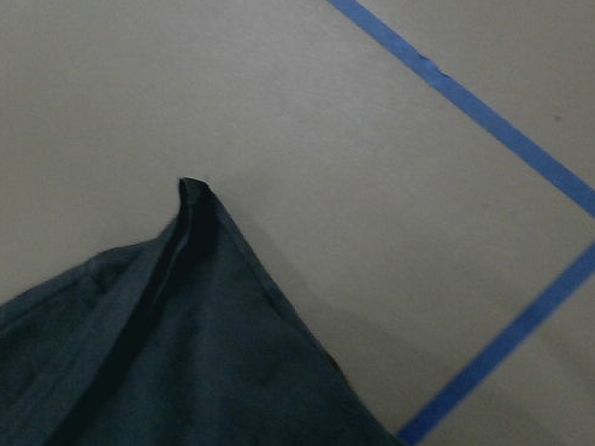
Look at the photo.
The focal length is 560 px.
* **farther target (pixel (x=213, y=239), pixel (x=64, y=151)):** Pixel (x=64, y=151).
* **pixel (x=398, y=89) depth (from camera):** 297 millimeters.
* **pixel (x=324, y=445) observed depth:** 259 millimeters.
